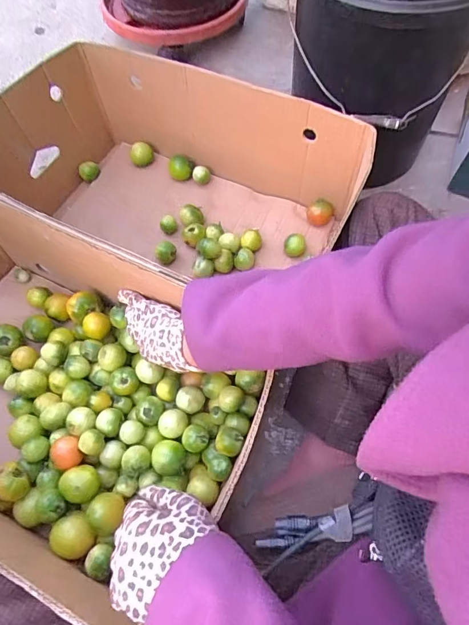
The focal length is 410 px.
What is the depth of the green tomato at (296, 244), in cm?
70.6
